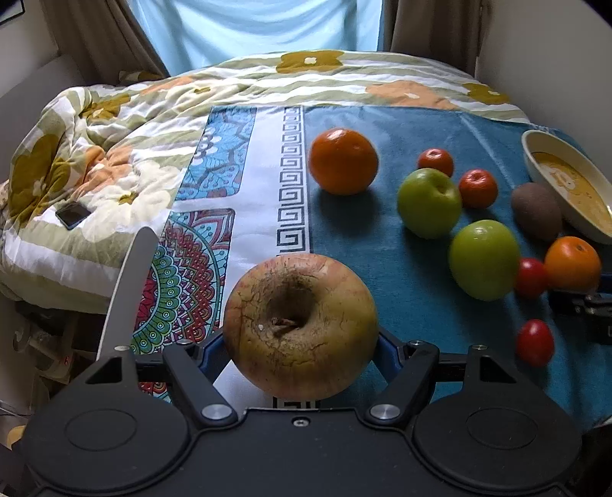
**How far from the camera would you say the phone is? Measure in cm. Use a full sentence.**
Seen from the camera, the phone lies at a depth of 56.4 centimeters.

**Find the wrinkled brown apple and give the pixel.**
(300, 325)

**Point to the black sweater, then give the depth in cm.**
I don't see any black sweater in this image.

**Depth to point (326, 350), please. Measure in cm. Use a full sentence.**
The distance between the lens and point (326, 350) is 10.4 centimeters.

